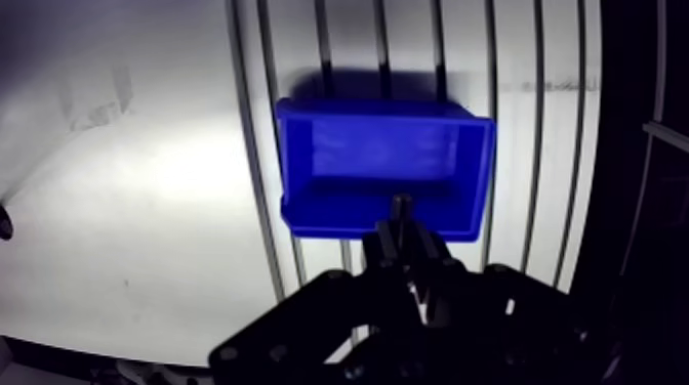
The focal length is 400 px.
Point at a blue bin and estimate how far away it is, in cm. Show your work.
Position in the image: (369, 150)
Endpoints: (281, 167), (490, 172)
Apparent size = sqrt((490 - 281)^2 + (172 - 167)^2) = 209 px
Real size: about 17.1 cm
Distance from the camera = focal length * real size / apparent size = 400 * 17.1 / 209 = 32.7 cm
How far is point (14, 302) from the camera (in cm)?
47.0
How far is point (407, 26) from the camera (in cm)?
31.3
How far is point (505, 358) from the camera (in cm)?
7.9
